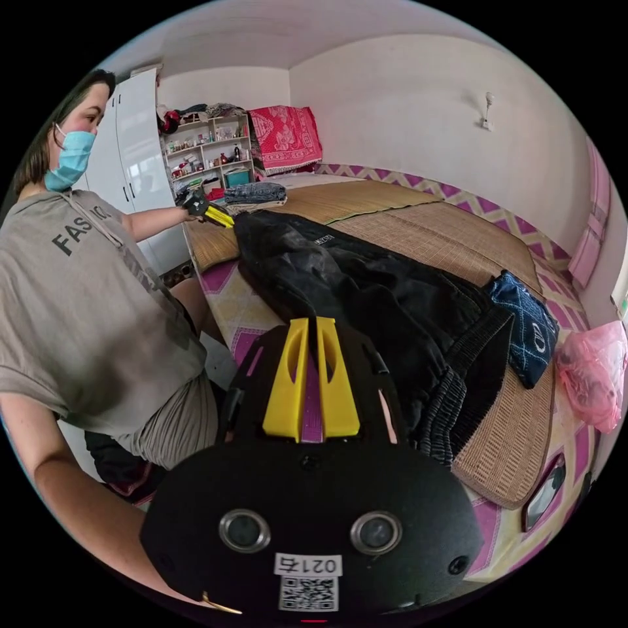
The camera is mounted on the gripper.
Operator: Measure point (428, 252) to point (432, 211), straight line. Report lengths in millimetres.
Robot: around 850mm
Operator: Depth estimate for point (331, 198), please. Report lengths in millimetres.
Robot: around 1201mm
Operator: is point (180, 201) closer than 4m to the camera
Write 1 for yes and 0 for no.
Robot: 1
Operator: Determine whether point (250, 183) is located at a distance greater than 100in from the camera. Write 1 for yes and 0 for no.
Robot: 0
